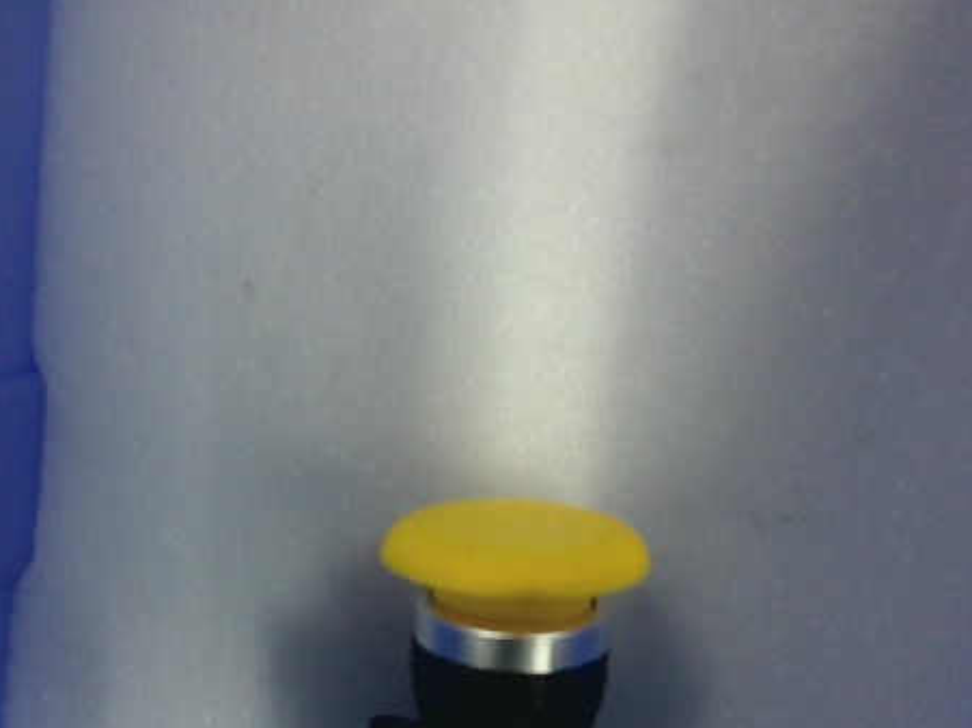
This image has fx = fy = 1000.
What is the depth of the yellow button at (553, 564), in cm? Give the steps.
Actual span ≈ 3.9 cm
Endpoints: (384, 564), (647, 564)
Span in pixels = 647 - 384 = 263 px
Distance = focal length * actual span / span in pixels = 1000 * 3.9 / 263 = 14.8 cm
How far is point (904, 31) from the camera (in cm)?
15.4
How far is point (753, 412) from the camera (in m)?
0.16
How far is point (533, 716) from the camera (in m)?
0.14
